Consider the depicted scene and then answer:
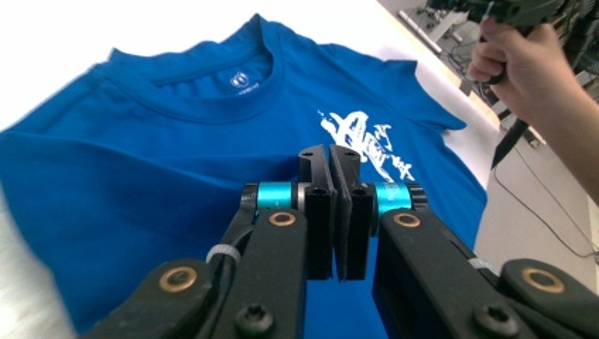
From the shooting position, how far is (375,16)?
44.2 centimetres

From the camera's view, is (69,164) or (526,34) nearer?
(69,164)

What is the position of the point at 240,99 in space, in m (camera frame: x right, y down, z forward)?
(-0.039, -0.047, 0.206)

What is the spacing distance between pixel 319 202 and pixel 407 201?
0.027 metres

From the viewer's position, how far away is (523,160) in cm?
219.6

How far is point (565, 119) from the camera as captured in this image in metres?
0.297

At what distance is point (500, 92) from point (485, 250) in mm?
1326

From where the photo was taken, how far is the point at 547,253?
65.33 inches

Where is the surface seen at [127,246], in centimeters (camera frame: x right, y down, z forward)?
(-7.4, 3.3, 13.2)

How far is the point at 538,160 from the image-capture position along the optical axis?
2.347m

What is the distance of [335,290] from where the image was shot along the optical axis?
17.2 cm

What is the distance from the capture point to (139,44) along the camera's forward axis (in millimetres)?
201

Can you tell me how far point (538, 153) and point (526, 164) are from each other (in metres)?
0.400

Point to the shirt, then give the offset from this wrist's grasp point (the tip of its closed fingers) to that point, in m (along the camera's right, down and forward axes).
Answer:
[141, 163], offset (-0.086, -0.005, 0.035)

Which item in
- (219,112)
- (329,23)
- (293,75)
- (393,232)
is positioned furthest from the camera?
(329,23)

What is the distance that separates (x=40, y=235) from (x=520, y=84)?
0.382 m

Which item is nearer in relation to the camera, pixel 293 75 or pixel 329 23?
pixel 293 75

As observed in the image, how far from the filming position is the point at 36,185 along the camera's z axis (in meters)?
0.127
